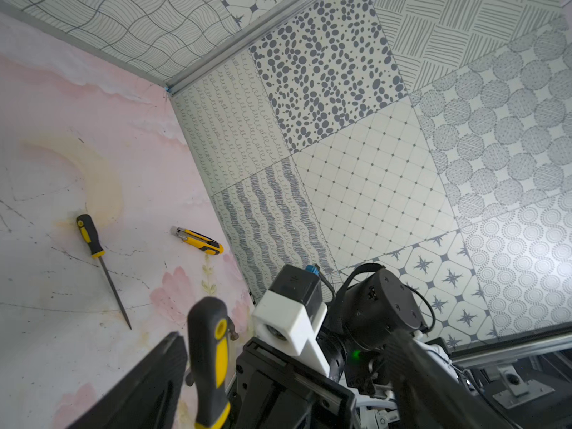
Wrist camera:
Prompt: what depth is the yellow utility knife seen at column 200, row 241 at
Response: 577 mm.

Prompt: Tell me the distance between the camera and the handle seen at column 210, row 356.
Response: 105 mm.

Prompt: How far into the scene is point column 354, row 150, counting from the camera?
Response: 664 mm.

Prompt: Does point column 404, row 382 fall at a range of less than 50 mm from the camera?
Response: No.

